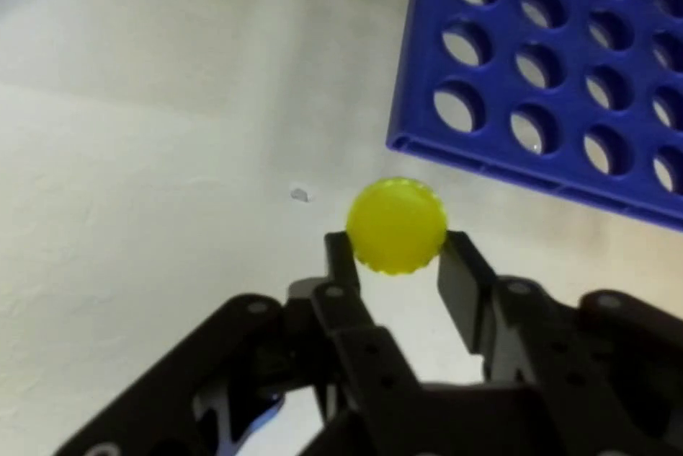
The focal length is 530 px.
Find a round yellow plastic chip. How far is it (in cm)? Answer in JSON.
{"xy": [398, 220], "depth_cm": 15.8}
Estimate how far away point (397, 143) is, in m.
0.22
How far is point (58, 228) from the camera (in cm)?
31.2
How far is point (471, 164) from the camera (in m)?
0.22
